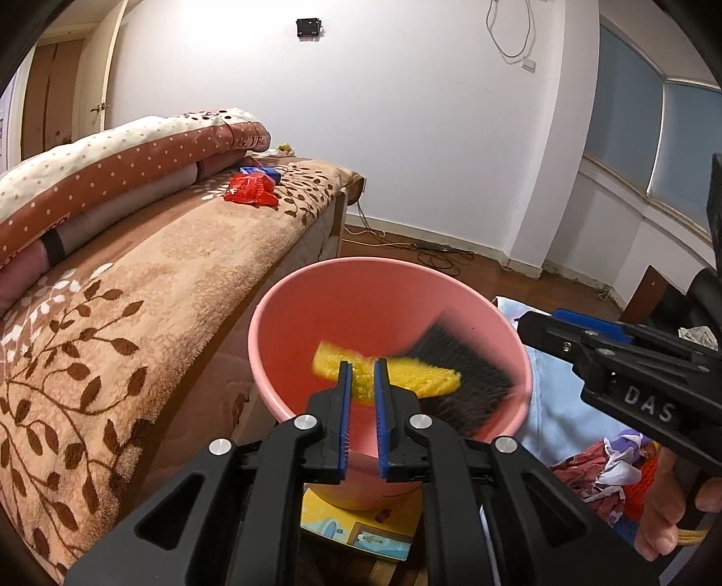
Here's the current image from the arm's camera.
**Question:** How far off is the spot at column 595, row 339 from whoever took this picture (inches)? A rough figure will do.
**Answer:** Approx. 3 in

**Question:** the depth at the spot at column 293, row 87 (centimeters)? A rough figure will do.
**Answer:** Approx. 127 cm

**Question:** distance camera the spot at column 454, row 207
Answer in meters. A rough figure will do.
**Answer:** Approx. 1.58 m

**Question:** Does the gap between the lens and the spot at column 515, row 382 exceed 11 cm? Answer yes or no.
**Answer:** Yes

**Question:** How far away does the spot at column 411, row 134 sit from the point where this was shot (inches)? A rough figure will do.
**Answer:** Approx. 54 in

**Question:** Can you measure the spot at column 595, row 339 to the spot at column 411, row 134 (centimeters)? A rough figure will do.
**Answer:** Approx. 162 cm

